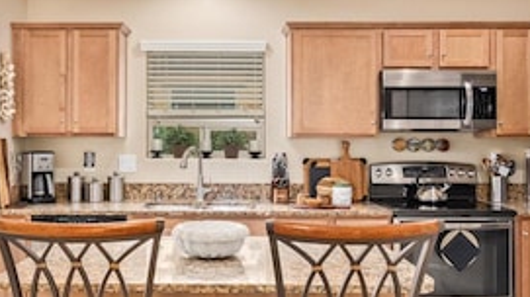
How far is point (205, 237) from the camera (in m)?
2.373
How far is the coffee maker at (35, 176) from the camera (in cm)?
478.1
